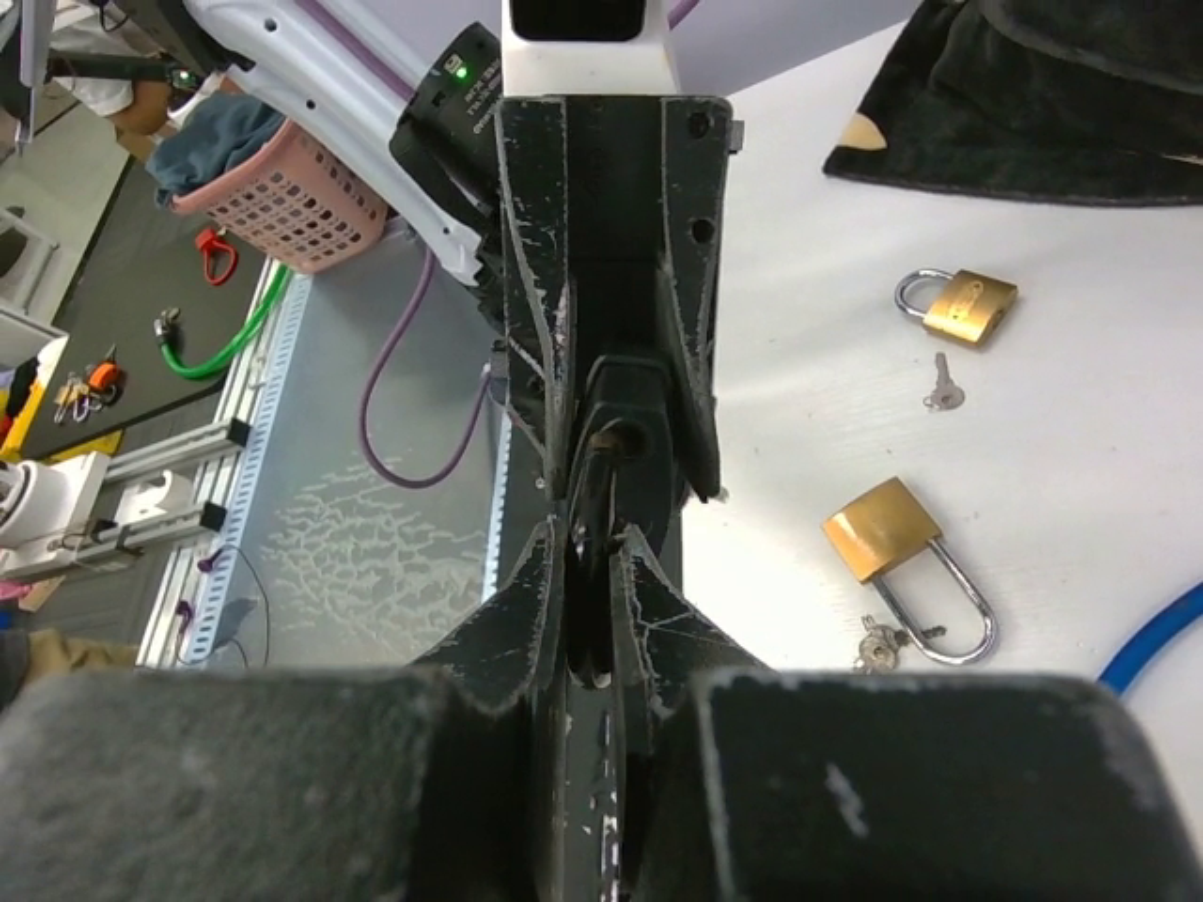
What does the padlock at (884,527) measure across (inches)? About 1.8 inches
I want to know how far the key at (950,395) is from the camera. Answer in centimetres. About 47.5 centimetres
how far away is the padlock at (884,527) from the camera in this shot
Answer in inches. About 17.5 inches
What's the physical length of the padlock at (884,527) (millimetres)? About 111 millimetres
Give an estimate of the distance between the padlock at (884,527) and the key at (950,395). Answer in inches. About 4.1 inches
